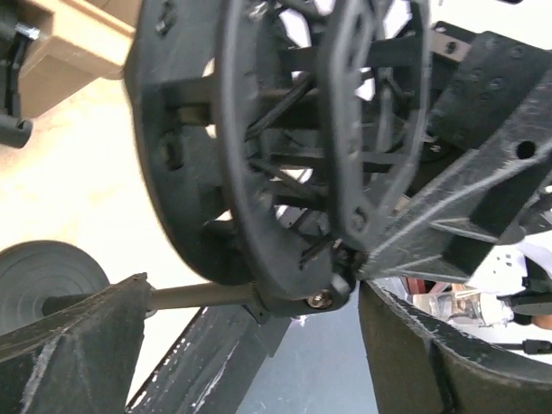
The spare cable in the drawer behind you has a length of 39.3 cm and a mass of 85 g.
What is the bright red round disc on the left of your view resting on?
The round disc on the left isn't red but black, and it's on a pale surface.
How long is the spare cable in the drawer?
The spare cable is 39.3 cm long.
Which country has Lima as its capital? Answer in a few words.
Peru, in South America
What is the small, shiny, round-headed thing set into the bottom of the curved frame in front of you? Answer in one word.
Screw
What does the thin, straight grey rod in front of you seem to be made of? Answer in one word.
Metal
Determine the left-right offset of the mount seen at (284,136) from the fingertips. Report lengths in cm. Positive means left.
-1.0
